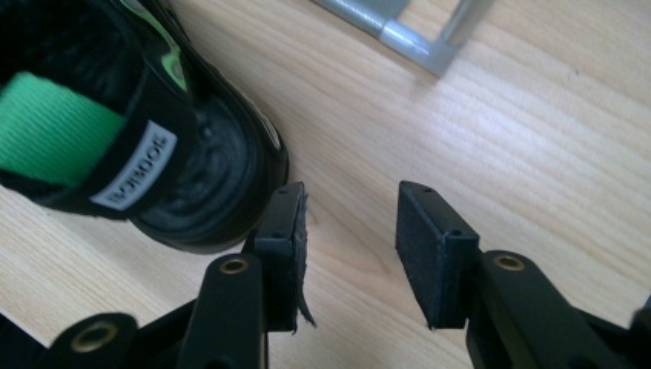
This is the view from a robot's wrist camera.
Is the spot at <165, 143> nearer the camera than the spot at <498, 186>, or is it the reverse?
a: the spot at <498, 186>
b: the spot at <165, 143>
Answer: b
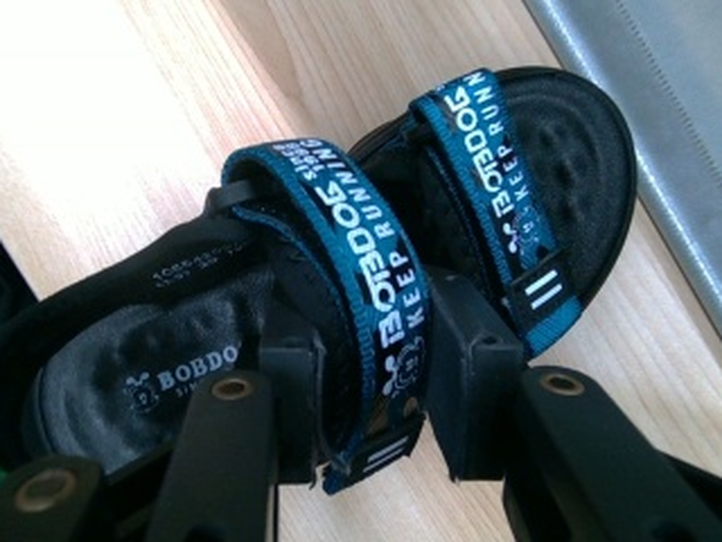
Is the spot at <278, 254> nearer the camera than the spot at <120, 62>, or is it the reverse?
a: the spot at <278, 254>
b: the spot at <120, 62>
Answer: a
